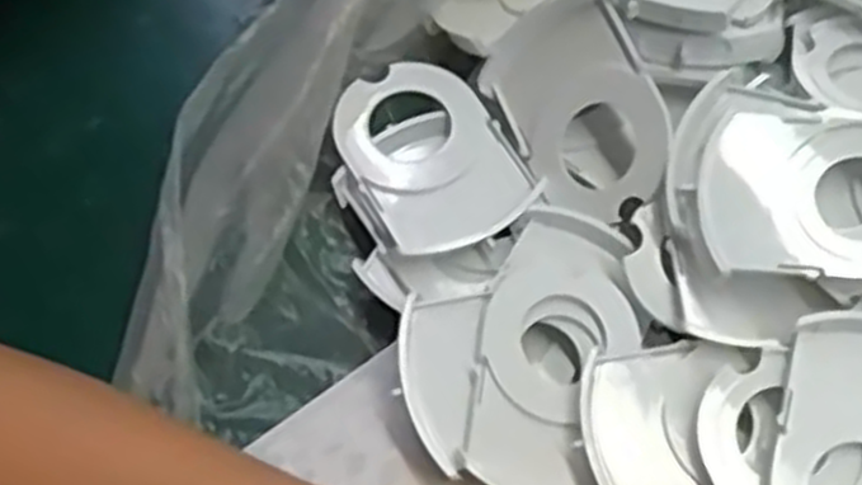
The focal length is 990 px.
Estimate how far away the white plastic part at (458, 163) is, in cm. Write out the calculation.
Endpoints: (356, 80), (470, 246)
True size ≈ 7.1 cm
Size in pixels = sqrt((470 - 356)^2 + (246 - 80)^2) = 201 px
Depth = focal length * true size / size in pixels = 990 * 7.1 / 201 = 35.0 cm
